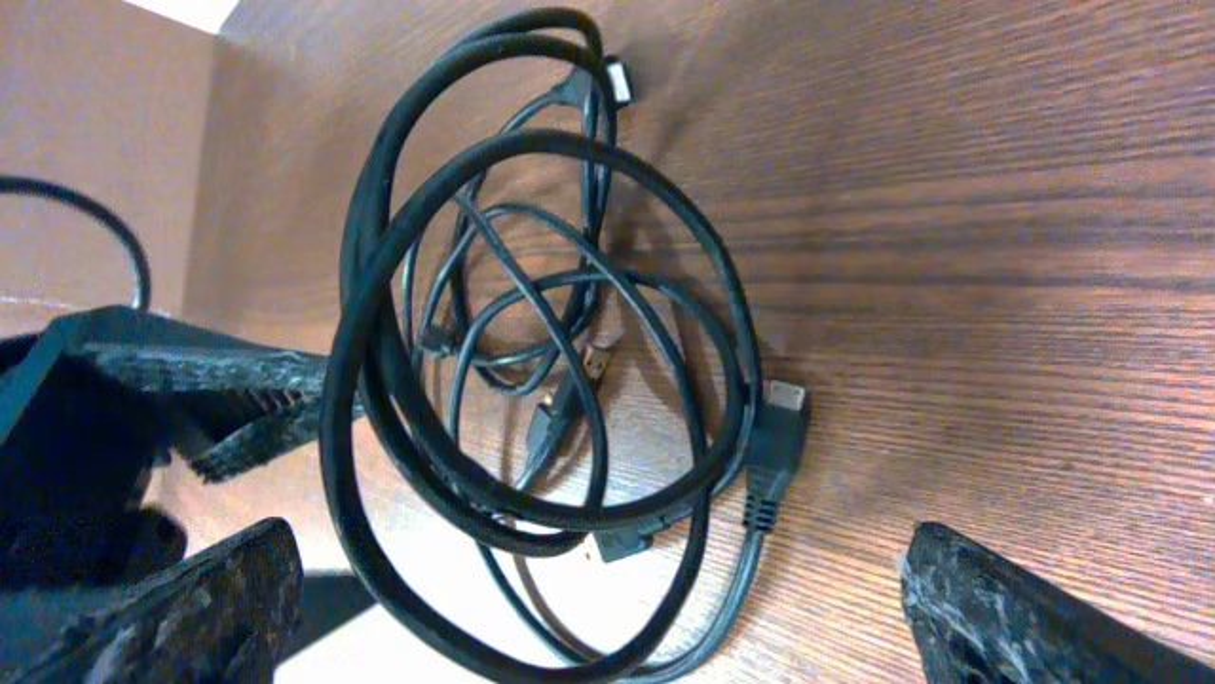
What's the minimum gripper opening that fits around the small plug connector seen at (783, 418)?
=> 0.6 in
